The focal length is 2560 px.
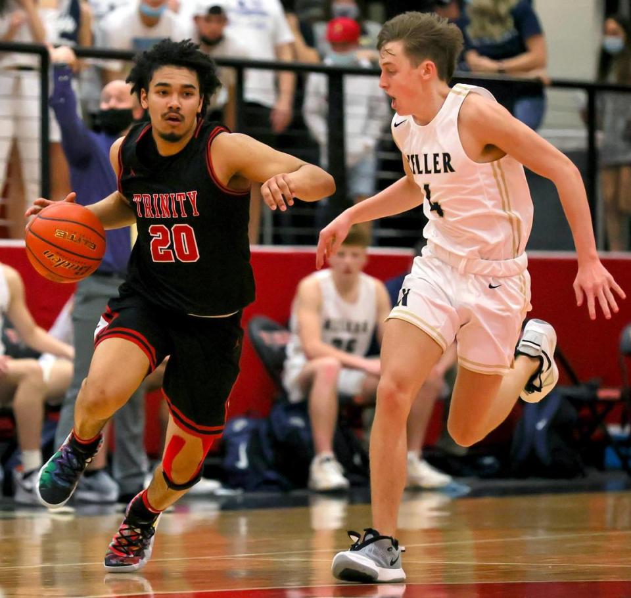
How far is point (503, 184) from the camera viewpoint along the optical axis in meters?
10.0

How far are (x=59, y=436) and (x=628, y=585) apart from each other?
262 inches

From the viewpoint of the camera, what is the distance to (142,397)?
619 inches

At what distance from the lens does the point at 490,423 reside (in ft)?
35.9

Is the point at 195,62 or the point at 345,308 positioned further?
the point at 345,308

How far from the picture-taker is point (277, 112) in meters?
19.1

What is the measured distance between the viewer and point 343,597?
28.1ft

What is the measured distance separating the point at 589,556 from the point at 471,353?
3.94ft

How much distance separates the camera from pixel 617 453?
762 inches

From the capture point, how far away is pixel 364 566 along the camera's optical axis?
9.23 metres

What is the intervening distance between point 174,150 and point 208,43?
8.23 metres

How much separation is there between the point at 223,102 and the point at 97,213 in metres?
8.14

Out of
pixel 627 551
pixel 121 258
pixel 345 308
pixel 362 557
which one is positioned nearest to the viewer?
pixel 362 557

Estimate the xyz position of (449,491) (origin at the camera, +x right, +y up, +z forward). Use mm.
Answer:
(896, -1287, 17141)

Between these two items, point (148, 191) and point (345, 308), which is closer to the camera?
point (148, 191)

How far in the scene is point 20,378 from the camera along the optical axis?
15.8 meters

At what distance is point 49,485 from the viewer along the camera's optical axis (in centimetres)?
980

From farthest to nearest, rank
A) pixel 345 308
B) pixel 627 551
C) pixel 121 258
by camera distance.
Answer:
1. pixel 345 308
2. pixel 121 258
3. pixel 627 551

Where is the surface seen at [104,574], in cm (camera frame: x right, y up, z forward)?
(-82, -107, 994)

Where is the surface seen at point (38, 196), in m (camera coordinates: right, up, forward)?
(-1.90, 0.70, 17.53)

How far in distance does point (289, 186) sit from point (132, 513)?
1754mm

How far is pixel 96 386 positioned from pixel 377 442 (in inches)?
42.5
